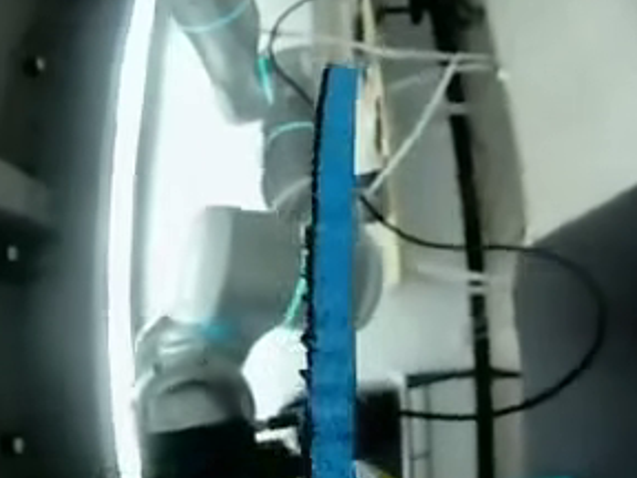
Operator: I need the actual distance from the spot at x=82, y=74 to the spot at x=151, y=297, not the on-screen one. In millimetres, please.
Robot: ~1854 millimetres
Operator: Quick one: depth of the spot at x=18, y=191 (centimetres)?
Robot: ~244.2 centimetres
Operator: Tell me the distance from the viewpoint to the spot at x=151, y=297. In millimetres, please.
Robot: ~3116 millimetres
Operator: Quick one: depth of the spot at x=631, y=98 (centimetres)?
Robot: ~137.3 centimetres
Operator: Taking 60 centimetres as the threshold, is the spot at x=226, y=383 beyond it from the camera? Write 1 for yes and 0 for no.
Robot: 0
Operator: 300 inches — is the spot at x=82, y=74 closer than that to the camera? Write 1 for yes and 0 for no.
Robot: 1
